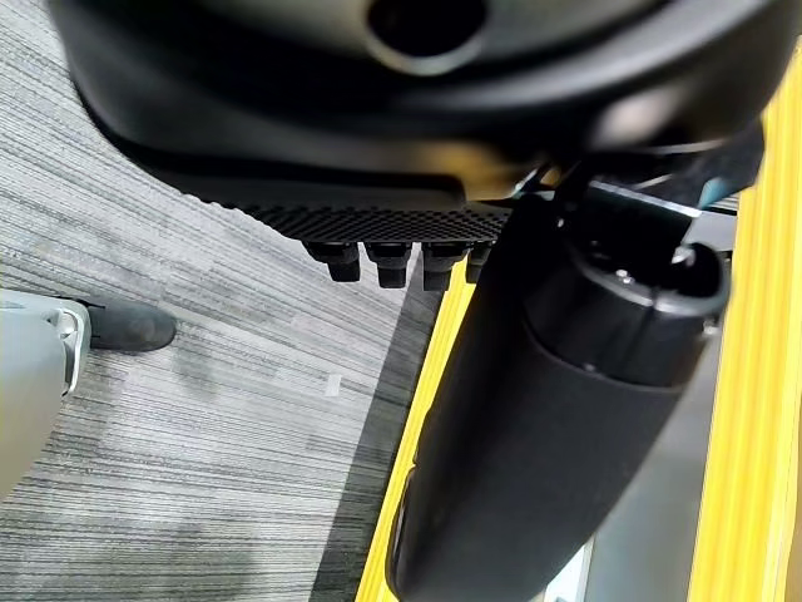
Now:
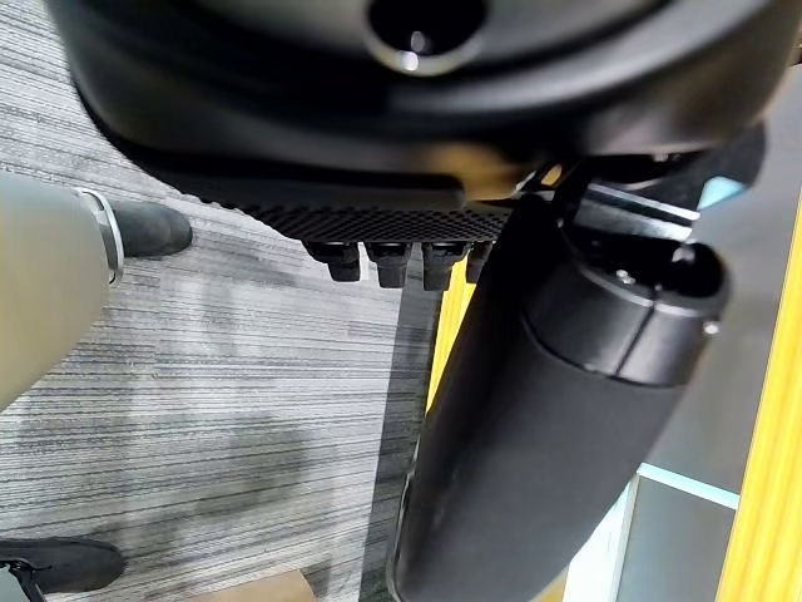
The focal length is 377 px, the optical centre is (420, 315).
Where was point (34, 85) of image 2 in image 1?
[69, 188]
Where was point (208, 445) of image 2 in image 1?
[121, 557]
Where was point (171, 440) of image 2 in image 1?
[82, 546]
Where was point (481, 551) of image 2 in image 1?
moved
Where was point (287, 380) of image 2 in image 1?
[228, 492]
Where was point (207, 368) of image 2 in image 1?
[147, 469]
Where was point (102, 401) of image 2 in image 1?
[27, 492]
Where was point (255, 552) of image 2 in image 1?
out of view
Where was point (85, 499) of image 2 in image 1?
out of view
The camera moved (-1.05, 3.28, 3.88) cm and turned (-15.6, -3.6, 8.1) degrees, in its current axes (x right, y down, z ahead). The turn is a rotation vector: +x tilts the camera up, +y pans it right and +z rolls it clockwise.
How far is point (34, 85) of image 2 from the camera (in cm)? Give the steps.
In image 1: (69, 188)
Lens distortion: too large to triangulate
Depth ≈ 40.3 cm
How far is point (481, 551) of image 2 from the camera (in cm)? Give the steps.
In image 1: it moved, so can't triangulate
Depth ≈ 7.4 cm
